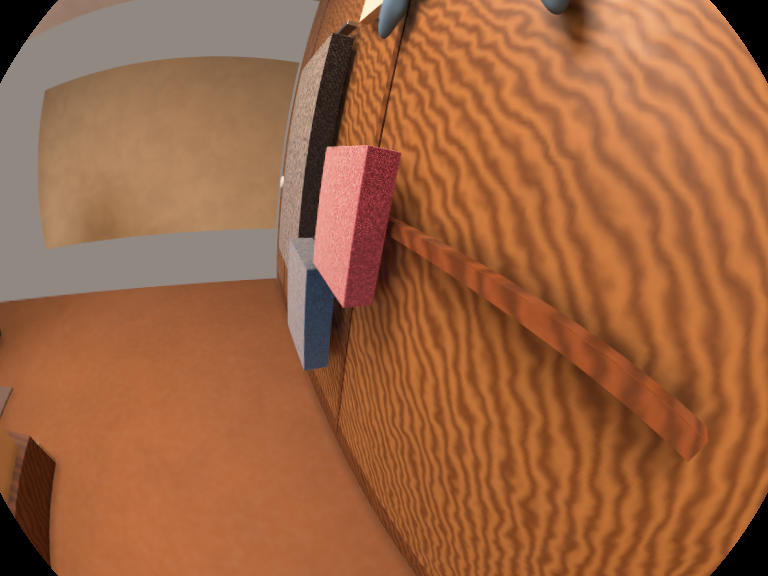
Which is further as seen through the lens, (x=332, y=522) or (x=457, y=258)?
(x=332, y=522)

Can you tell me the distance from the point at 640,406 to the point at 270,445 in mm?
1223

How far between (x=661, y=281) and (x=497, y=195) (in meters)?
0.224

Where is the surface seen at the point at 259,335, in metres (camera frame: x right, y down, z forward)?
(-0.819, 0.312, 1.574)

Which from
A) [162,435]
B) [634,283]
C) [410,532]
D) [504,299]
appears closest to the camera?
[634,283]

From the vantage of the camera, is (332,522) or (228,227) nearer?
(332,522)

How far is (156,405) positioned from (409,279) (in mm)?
1385

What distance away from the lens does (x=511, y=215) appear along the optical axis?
29.0cm

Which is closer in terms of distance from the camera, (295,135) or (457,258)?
(457,258)

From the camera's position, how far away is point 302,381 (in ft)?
4.336

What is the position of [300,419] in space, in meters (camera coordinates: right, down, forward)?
(-0.398, 0.626, 1.099)

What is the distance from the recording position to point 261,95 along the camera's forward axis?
2686 mm

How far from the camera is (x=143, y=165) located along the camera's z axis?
7.421ft

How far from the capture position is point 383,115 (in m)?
0.515

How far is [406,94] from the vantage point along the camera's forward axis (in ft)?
1.447

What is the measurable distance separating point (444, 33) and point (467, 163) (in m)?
0.295

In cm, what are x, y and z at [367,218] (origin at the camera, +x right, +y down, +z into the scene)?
(-2.6, -11.1, 40.7)

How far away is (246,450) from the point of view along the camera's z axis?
869 mm

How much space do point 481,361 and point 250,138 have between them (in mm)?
3953

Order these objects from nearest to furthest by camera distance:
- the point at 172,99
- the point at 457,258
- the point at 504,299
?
the point at 504,299, the point at 457,258, the point at 172,99

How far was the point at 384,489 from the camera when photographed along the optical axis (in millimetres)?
658

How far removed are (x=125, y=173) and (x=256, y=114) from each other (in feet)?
6.994

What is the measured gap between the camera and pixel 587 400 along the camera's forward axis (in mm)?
207
